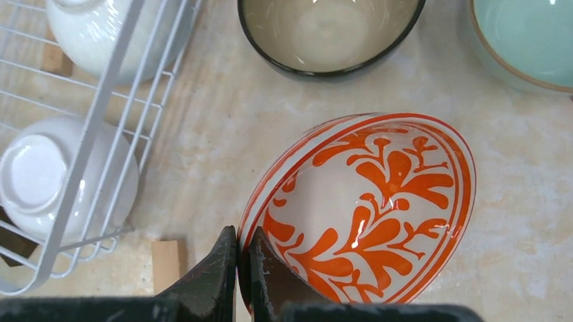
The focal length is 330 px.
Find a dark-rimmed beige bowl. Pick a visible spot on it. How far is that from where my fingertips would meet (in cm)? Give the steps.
Where the fingertips would meet: pixel (245, 233), depth ≈ 14.9 cm
Dark-rimmed beige bowl: pixel (328, 31), depth ≈ 27.3 cm
Forward = object depth − fingertip depth = 27.3 − 14.9 = 12.4 cm
Right of the fingertips ≈ 6.5 cm
Down from the fingertips ≈ -14.9 cm
Distance = √(forward² + right² + down²) = √(12.4² + 6.5² + (-14.9)²) = 20.4 cm
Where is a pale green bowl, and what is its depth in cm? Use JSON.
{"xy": [533, 38], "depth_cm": 23.1}
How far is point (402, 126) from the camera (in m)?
0.142
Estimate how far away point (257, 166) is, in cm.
28.5
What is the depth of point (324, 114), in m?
0.277
